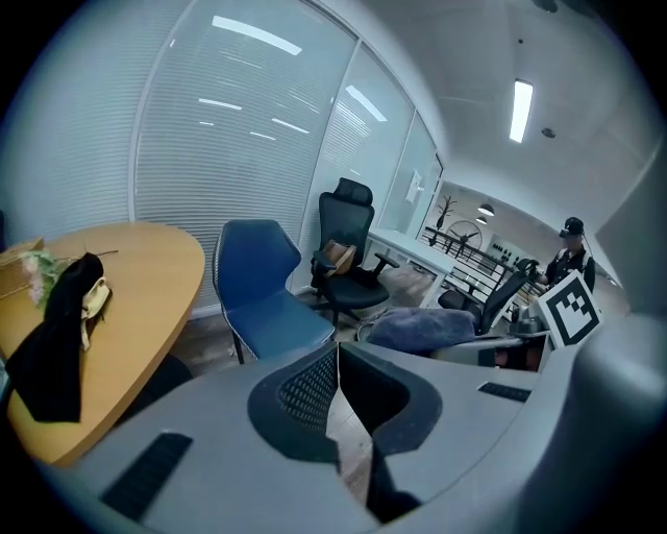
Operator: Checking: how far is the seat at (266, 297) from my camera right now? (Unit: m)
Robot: 0.770 m.
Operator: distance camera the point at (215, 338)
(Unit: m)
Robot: 0.838 m.
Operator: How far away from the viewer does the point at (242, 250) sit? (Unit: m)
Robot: 0.587 m.
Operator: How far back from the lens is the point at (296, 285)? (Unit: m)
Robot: 1.460 m.
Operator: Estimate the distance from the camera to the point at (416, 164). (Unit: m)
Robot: 1.852 m.
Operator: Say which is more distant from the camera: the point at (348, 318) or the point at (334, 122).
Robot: The point at (348, 318).
